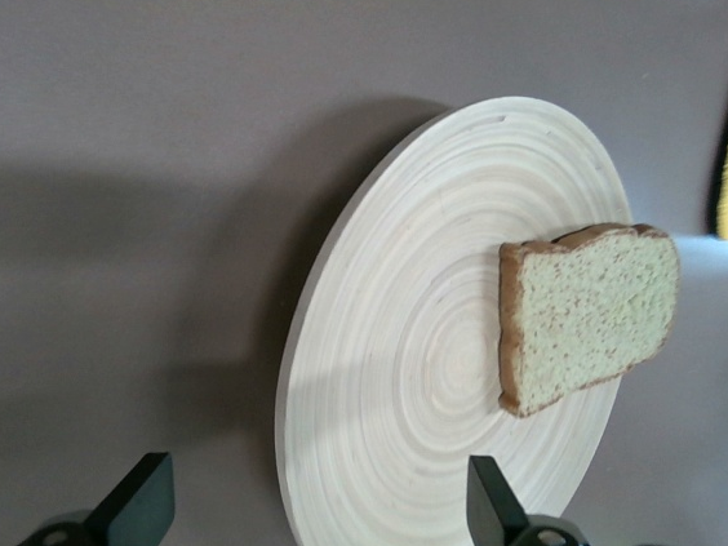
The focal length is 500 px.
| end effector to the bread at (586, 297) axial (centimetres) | 17.2 |
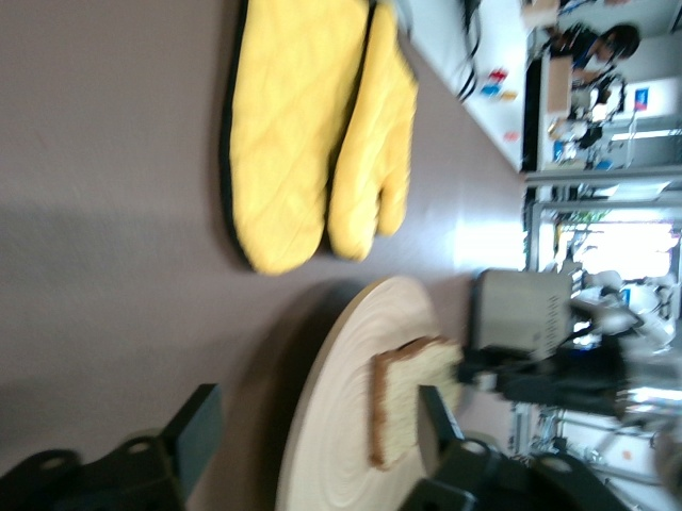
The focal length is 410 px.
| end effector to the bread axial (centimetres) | 24.2 |
